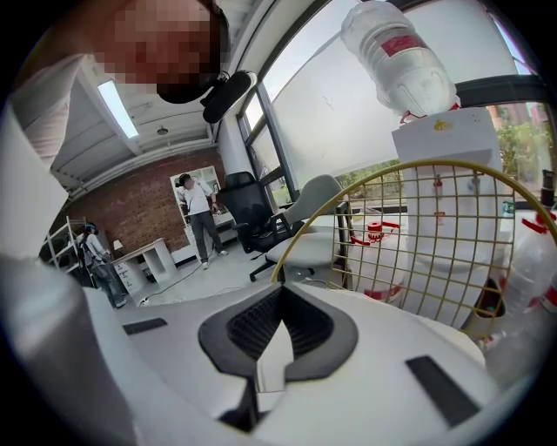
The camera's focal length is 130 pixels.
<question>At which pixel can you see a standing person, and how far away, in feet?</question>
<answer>column 202, row 209, 7.1 feet</answer>
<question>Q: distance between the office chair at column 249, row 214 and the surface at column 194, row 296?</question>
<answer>roughly 4.1 feet</answer>
